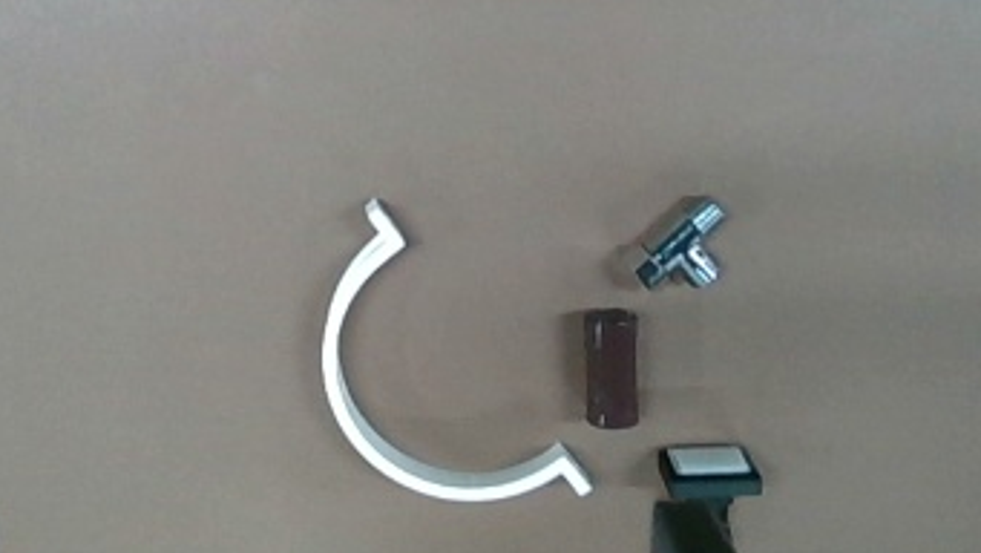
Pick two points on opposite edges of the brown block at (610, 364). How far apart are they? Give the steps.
Physical size ≈ 6.5 cm
Edge pixels: (609, 309), (612, 427)
Size in pixels = √((612 − 609)² + (427 − 309)²) = 118 px
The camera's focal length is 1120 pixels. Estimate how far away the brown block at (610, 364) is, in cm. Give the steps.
Distance from the camera = focal length × physical size / size in pixels = 1120 × 6.5 / 118 = 61.7 cm
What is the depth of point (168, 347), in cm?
63.2
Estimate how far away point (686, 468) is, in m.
0.613
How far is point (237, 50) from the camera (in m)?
0.614
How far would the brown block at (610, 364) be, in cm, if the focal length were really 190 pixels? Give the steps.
Distance from the camera = focal length × physical size / size in pixels = 190 × 6.5 / 118 = 10.5 cm
